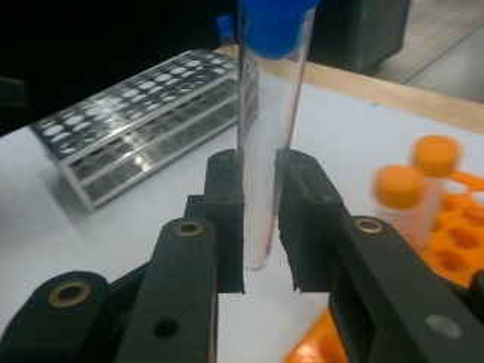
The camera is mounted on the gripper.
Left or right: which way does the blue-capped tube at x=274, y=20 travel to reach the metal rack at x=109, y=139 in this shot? left
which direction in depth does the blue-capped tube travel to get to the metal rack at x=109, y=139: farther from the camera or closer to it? farther
